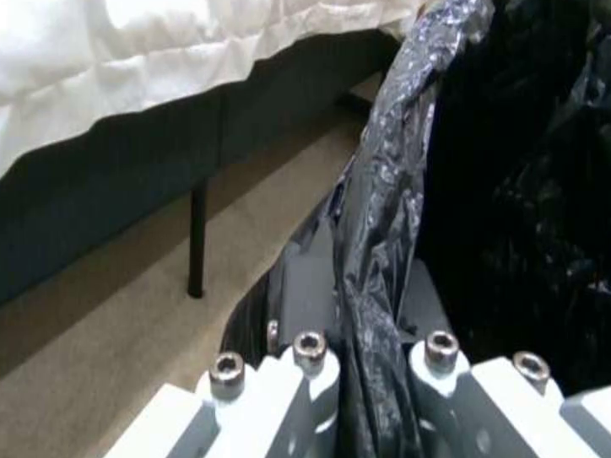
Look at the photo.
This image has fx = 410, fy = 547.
From the camera's viewpoint, the closer of point <149, 67> and point <256, 37> is point <149, 67>.
distance from point <538, 422> to point <390, 33> is roughly 1120 millimeters
Looking at point <170, 169> and point <289, 223>, the one further back is point <289, 223>.
Of the two, point <538, 422> and point <390, 33>, the farther is point <390, 33>.
The Euclidean distance from point <289, 223> to point <110, 253> measures 375 millimeters.
The depth of point <110, 253> is 744 millimeters.
The 3D distance between point <170, 169> and point <149, 67> comes to 159 millimeters.
